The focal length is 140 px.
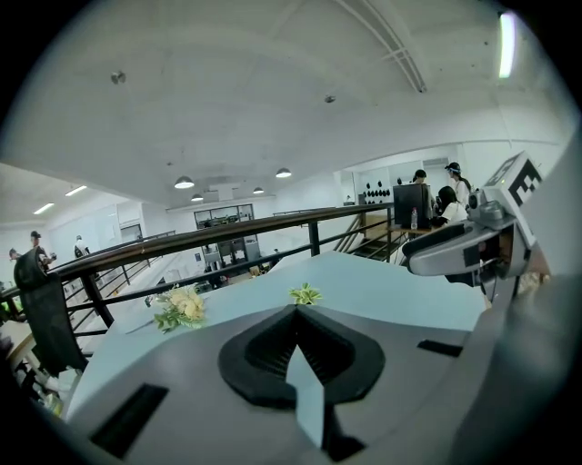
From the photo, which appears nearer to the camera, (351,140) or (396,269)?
(396,269)

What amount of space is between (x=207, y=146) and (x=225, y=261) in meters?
5.21

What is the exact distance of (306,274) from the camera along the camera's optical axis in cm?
60.0

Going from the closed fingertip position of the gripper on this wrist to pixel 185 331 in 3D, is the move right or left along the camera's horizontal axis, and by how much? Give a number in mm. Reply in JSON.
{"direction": "left", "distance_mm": 319}

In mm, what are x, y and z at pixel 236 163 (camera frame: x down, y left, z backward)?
(-2737, 2124, -4584)

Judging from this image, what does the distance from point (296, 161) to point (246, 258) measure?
17.654ft

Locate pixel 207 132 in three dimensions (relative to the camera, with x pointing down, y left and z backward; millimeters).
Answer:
(-2564, 2113, -2578)

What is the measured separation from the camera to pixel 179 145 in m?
2.60

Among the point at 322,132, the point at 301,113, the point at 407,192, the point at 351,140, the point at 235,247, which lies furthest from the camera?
the point at 235,247

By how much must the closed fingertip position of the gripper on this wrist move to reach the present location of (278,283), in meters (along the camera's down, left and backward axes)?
(0.146, 0.069, -0.436)

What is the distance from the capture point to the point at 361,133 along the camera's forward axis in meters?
2.77

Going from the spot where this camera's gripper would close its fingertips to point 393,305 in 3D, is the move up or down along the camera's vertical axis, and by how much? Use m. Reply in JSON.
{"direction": "down", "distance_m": 0.148}

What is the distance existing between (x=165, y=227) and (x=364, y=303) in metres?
7.21

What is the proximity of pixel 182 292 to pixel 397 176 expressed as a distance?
220.51 inches

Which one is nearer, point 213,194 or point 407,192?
point 407,192

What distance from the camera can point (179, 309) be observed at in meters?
0.31

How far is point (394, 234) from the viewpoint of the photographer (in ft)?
7.19

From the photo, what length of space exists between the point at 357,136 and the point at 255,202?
17.132 feet

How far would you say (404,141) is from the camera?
2085 mm

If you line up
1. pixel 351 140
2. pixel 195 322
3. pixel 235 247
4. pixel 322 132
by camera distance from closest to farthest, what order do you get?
pixel 195 322 < pixel 351 140 < pixel 322 132 < pixel 235 247

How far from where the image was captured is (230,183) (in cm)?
584.8

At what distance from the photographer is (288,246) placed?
6.13m

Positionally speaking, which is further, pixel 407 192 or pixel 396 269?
pixel 407 192

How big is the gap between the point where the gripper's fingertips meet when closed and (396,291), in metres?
0.45

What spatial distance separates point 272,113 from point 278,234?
4971mm

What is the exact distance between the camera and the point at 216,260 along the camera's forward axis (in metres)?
6.10

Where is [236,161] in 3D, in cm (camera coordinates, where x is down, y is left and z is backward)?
(-273.6, 207.1, -445.3)
